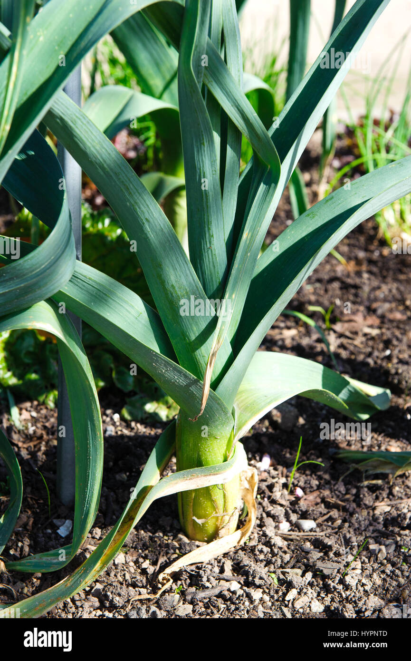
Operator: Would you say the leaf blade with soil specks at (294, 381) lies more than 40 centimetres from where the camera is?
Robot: Yep.
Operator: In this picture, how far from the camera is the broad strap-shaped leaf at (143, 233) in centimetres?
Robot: 72.9
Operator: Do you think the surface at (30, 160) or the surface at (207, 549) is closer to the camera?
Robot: surface at (30, 160)
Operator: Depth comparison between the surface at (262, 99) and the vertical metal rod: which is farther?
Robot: surface at (262, 99)
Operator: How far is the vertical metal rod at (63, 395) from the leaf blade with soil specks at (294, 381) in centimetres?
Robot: 23.1
